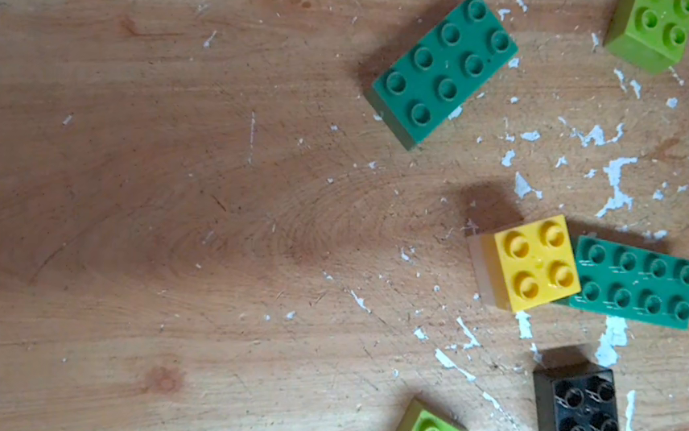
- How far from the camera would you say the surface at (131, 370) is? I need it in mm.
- roughly 236 mm
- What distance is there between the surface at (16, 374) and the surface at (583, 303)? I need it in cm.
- roughly 24.4 cm
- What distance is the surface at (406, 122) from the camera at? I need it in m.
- roughly 0.237 m
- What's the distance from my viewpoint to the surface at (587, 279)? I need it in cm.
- roughly 23.8 cm
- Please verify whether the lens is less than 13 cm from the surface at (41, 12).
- no
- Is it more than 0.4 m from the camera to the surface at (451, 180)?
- no
